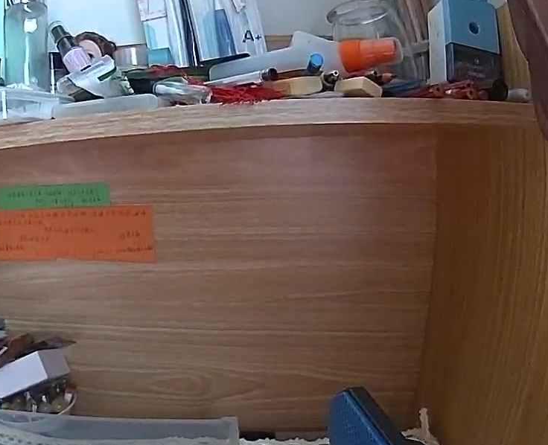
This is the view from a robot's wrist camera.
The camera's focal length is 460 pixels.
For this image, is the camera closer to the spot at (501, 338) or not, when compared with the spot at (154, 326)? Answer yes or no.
yes

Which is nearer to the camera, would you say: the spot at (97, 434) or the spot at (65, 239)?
Looks like the spot at (97, 434).

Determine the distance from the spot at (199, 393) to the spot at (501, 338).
It comes to 34.7 centimetres.

